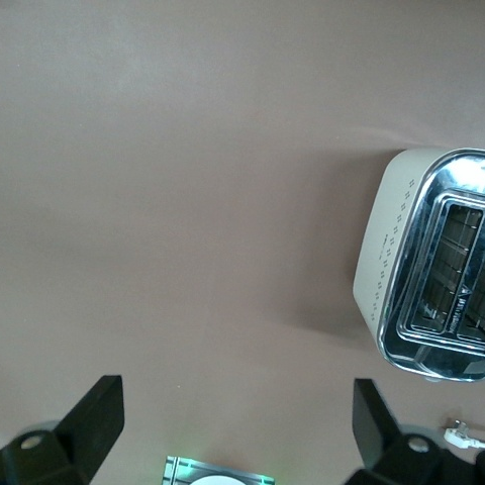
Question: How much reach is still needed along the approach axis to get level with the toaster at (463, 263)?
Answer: 244 millimetres.

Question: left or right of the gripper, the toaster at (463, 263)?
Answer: Right.

